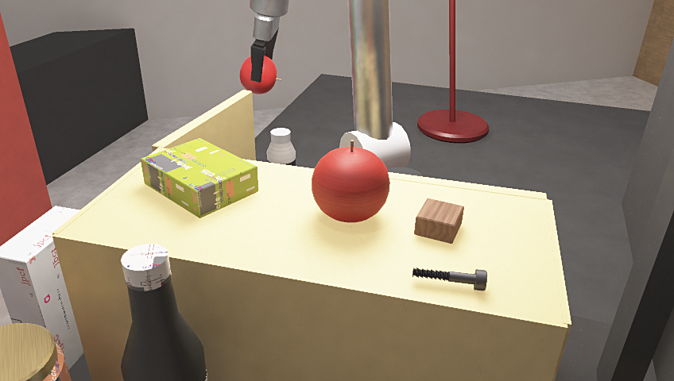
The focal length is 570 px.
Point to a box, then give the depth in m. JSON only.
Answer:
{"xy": [199, 176], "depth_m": 0.499}

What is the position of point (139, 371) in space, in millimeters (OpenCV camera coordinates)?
(-139, 127, 397)

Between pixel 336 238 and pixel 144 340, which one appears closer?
pixel 144 340

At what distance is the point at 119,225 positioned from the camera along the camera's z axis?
0.48 metres

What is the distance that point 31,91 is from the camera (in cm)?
241.9

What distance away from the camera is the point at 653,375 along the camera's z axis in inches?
23.04

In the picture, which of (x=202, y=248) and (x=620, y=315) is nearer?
(x=202, y=248)

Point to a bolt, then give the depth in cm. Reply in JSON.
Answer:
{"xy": [455, 277], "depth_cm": 41.1}

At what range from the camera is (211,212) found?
0.50 metres

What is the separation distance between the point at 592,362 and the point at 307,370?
1.073 ft

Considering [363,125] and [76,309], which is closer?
[76,309]

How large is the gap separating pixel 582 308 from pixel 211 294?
0.47 metres

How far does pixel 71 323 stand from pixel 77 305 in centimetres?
10.0

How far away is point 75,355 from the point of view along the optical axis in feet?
1.95

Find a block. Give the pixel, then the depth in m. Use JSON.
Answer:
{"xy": [439, 221], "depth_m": 0.460}

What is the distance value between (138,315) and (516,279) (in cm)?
27.4

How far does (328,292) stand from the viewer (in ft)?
1.37

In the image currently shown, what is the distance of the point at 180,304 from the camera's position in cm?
46.4

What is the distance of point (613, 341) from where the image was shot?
54.3 centimetres

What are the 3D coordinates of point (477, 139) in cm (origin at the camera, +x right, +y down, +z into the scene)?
(27.4, -10.0, 110.6)
